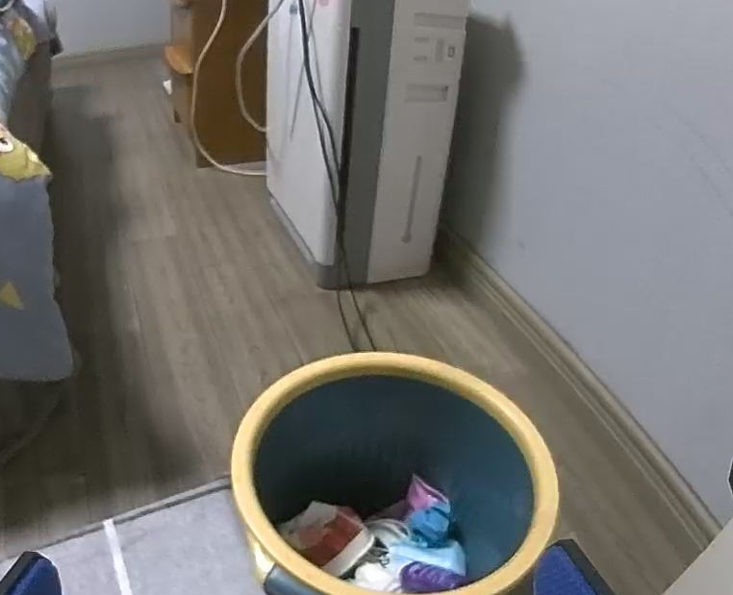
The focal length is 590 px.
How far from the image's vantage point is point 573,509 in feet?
2.420

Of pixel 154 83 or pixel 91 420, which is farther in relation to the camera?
pixel 154 83

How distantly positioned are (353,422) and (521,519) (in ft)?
0.608

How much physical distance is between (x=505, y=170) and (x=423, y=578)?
0.713 metres

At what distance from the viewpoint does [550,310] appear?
37.15 inches

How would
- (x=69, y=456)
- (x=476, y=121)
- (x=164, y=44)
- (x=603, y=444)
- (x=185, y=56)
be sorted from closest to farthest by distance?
(x=69, y=456) < (x=603, y=444) < (x=476, y=121) < (x=185, y=56) < (x=164, y=44)

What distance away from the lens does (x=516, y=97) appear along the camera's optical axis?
0.927m

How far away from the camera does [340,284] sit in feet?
3.594

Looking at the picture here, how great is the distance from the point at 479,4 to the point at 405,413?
0.765 m

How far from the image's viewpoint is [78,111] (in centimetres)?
197.7

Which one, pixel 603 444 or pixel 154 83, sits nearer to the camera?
pixel 603 444

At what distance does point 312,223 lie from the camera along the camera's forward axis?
3.593ft

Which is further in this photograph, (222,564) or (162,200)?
(162,200)

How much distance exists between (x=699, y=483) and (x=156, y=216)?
46.75 inches

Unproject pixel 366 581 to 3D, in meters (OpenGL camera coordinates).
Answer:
(0.004, -0.268, -0.518)

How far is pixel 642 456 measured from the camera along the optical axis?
2.498 feet

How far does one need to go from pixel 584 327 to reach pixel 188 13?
1180 millimetres

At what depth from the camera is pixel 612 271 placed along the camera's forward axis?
80.0cm

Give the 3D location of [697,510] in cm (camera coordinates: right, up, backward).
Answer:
(45.2, -26.2, -66.5)

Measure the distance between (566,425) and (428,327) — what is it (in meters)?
0.298

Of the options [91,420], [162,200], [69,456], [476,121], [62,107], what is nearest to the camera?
[69,456]

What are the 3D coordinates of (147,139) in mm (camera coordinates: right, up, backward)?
(-659, 507, -1706)

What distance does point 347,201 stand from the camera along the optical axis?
39.72 inches
